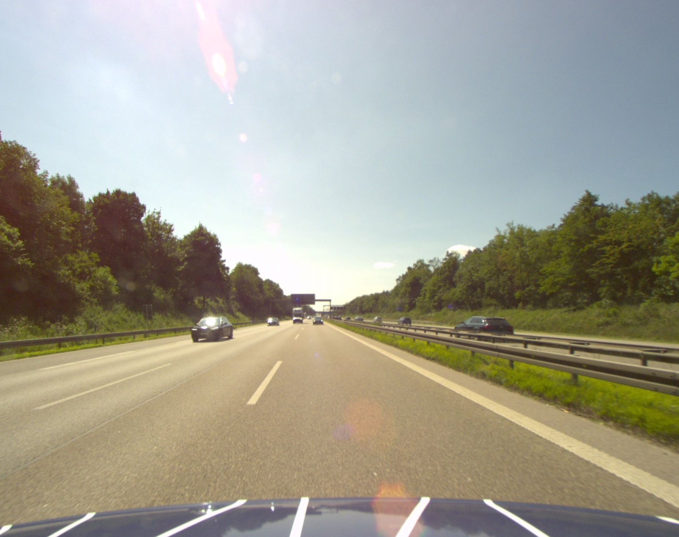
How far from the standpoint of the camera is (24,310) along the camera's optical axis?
884 inches

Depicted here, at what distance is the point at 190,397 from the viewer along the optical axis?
691 centimetres

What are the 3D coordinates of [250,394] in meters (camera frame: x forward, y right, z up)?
(7.18, -1.95, -2.70)

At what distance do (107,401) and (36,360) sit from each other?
11506mm

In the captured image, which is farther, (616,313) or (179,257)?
(179,257)

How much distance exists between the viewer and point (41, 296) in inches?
919

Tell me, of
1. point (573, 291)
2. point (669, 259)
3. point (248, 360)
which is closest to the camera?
point (248, 360)

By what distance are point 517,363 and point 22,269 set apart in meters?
28.7

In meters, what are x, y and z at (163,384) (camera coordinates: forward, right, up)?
(8.27, -4.48, -2.91)

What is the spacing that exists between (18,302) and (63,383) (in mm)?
21010

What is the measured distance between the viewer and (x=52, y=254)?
2848 centimetres

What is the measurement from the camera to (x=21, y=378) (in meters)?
9.51

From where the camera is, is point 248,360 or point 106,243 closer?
point 248,360

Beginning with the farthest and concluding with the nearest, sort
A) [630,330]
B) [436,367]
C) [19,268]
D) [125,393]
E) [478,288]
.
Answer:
[478,288] > [630,330] > [19,268] > [436,367] > [125,393]

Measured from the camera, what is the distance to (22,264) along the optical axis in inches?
857

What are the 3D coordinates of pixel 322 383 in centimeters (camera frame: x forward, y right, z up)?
(826, -45, -278)

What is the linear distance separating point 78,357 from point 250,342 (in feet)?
30.4

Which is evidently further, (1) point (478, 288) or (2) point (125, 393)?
(1) point (478, 288)

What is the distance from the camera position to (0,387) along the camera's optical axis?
8.09m

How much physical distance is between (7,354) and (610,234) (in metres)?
52.9

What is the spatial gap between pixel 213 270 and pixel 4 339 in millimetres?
38787

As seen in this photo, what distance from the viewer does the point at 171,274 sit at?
2176 inches

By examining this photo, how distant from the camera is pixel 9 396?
23.3 feet
